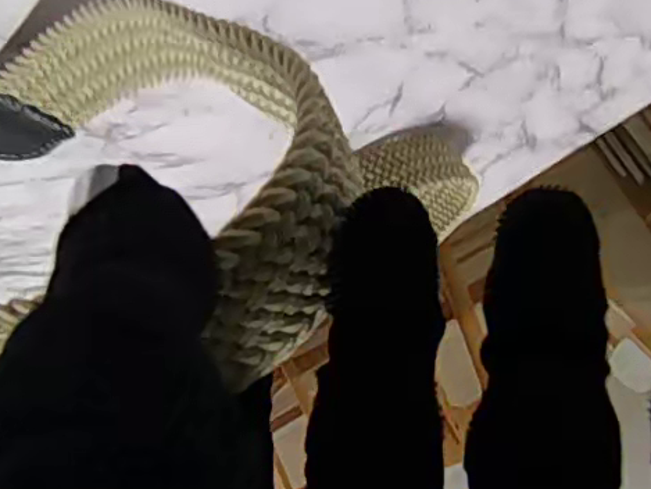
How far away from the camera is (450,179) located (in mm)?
391

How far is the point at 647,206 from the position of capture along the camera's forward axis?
2.329 feet

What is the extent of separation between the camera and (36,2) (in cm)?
23.6

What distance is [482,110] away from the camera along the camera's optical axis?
40.3 centimetres

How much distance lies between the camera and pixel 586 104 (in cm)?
45.0

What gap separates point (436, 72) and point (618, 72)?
0.138 meters

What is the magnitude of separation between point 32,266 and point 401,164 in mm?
183

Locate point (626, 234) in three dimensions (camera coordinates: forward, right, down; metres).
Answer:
(0.707, 0.288, -0.010)

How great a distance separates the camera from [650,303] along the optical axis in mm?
675

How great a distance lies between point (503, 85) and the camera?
390 millimetres

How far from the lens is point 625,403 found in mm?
649

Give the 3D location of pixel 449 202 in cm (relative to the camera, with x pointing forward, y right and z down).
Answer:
(40.9, 6.8, -2.3)

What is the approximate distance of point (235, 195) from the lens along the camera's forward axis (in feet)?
1.240

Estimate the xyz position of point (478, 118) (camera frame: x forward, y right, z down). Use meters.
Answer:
(0.411, 0.084, -0.068)

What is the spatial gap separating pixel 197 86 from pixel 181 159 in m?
0.046
